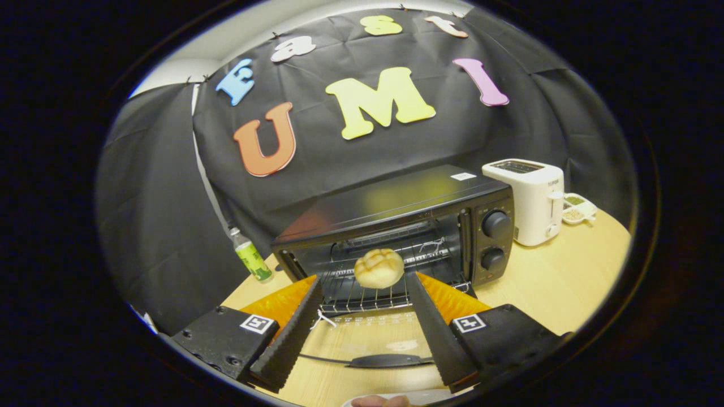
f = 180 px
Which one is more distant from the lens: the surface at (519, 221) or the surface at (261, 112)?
The surface at (261, 112)
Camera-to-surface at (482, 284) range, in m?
Approximately 0.232m
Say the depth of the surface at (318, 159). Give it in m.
Approximately 0.588m
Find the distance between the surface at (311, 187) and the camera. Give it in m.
Approximately 0.610m
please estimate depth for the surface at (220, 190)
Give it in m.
Approximately 0.631m
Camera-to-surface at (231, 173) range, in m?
Approximately 0.605m
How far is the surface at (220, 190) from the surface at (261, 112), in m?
Approximately 0.441m
